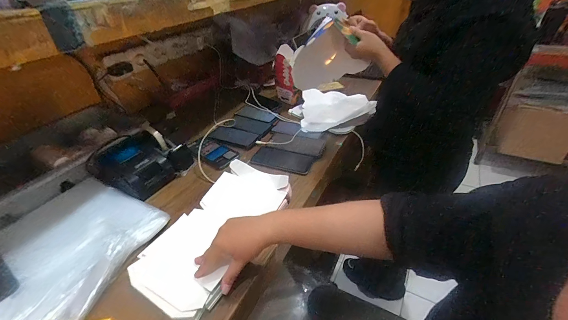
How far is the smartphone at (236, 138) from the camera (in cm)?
82.6
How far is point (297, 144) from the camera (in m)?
0.774
